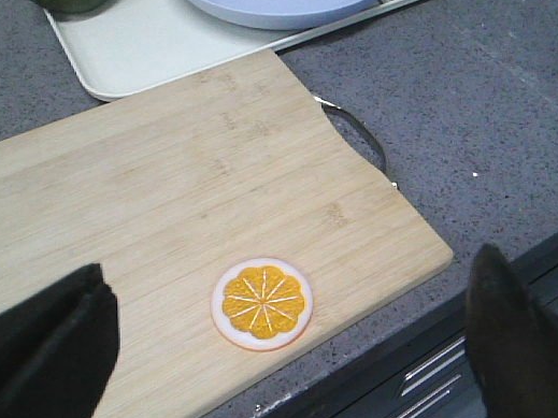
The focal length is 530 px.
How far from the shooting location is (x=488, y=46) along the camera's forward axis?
0.47 metres

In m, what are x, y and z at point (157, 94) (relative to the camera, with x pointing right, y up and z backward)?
(-0.095, 0.090, -0.415)

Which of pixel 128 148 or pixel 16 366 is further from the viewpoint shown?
pixel 128 148

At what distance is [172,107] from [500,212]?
0.829ft

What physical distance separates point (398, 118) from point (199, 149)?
160 millimetres

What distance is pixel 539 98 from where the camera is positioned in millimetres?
427

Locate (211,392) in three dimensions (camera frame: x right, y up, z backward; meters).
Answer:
(-0.035, -0.096, -0.284)

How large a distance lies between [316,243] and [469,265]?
0.10 m

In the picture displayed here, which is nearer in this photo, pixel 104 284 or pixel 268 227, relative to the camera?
pixel 104 284

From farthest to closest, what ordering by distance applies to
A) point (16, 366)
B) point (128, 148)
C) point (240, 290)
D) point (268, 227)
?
point (128, 148) → point (268, 227) → point (240, 290) → point (16, 366)

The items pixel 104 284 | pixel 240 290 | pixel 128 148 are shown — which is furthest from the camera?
pixel 128 148

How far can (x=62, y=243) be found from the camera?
1.107 ft

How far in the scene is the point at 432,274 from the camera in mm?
328

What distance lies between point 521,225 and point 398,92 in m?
0.15

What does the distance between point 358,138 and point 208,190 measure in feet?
0.41

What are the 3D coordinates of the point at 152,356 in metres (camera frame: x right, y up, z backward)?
(-0.069, -0.080, -0.295)

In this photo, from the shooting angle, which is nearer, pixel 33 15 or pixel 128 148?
pixel 128 148

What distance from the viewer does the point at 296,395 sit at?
11.52 inches

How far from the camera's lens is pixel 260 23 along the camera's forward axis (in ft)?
1.47

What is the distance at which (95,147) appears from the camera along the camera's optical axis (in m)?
0.38

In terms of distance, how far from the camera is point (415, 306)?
0.32 metres

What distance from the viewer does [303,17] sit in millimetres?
440

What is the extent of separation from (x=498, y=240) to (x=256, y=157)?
0.17 meters
